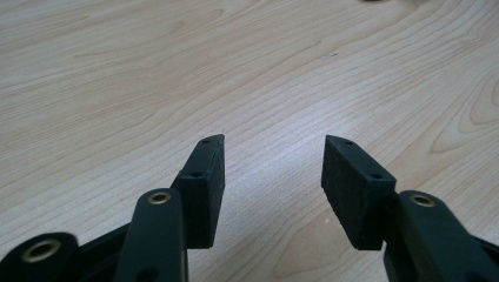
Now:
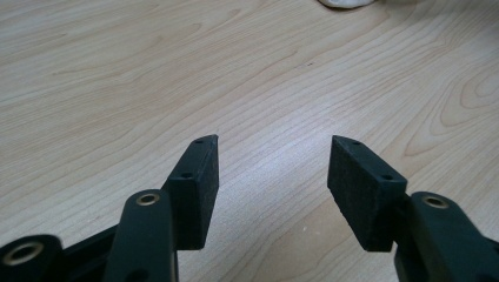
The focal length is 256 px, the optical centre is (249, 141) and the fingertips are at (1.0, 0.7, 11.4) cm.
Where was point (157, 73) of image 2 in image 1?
[178, 58]
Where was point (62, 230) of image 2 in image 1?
[87, 210]
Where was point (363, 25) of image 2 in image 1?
[390, 16]
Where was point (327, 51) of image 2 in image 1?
[353, 41]
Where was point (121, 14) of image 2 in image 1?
out of view
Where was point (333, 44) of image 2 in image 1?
[359, 34]
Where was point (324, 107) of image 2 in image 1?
[348, 100]
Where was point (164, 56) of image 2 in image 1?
[185, 42]
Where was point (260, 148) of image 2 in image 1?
[282, 138]
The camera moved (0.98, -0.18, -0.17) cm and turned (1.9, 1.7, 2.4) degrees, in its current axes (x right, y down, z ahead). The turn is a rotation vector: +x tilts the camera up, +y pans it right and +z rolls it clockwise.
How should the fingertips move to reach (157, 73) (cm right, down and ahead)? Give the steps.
In image 1: (178, 58)
Lens distortion: small, but the parallax is too slight for a reliable depth
Depth: about 21.8 cm
Right of the camera = (x - centre x) * depth / focal length = (157 - 249) * 21.8 / 256 = -7.8 cm
Down from the camera = (y - centre y) * depth / focal length = (73 - 141) * 21.8 / 256 = -5.8 cm
Offset = (right, down, depth) - fingertips = (-7.8, -5.8, 21.8) - (1.0, 0.7, 11.4) = (-8.8, -6.5, 10.4) cm
Is that point where the fingertips would close? no
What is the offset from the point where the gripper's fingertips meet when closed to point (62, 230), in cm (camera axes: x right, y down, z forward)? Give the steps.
In image 1: (87, 210)
Lens distortion: small
Without the rotation = (87, 210) rotated by (-1.9, -1.7, -2.4) degrees = (78, 228)
Parallax in x = 78 - 62 = 16 px
Pixels from centre = 78 - 249 = -171 px
Depth = (focal length * move right - pixels from centre * move ahead) / parallax = (256 * 0.98 - (-171) * (-0.17)) / 16 = (250.88 - 29.07) / 16 = 221.81 / 16 = 13.9 cm
Right of the camera = (x - centre x) * depth / focal length = (62 - 249) * 13.9 / 256 = -10.2 cm
Down from the camera = (y - centre y) * depth / focal length = (230 - 141) * 13.9 / 256 = 4.8 cm
Offset = (right, down, depth) - fingertips = (-10.2, 4.8, 13.9) - (1.0, 0.7, 11.4) = (-11.2, 4.1, 2.5) cm
Is that point where the fingertips would close? no
